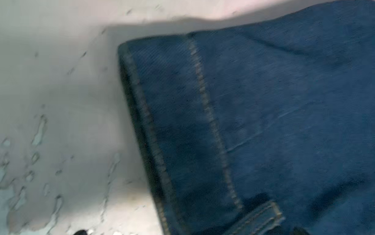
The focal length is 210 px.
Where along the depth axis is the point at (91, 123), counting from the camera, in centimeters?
12.8 cm
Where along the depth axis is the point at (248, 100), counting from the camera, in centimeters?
14.3 cm
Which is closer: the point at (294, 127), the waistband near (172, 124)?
the waistband near (172, 124)
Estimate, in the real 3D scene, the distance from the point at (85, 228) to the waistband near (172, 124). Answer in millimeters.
79 mm
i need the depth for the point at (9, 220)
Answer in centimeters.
11.4 cm
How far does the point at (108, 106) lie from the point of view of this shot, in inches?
5.2 in
